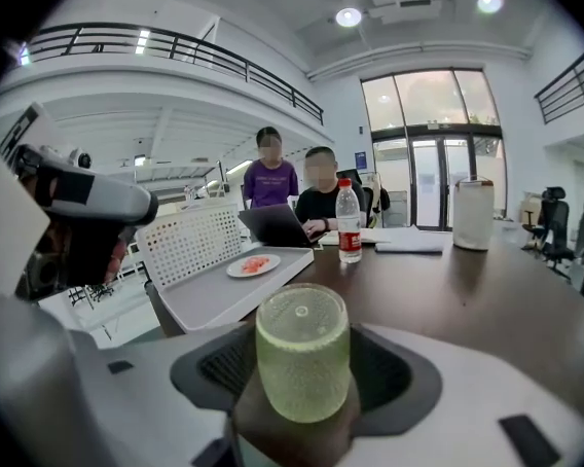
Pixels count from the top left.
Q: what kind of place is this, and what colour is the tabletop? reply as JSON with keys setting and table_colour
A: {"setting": "indoor office or workshop", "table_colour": "dark brown"}
Q: What's the depth to the laptop seen at (278,225)?
A: 602 mm from the camera.
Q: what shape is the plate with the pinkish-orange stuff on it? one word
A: round
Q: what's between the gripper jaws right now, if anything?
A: a pale green, see-through cup or jar
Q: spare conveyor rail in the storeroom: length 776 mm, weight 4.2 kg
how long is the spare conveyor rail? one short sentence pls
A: The spare conveyor rail is 776 mm long.
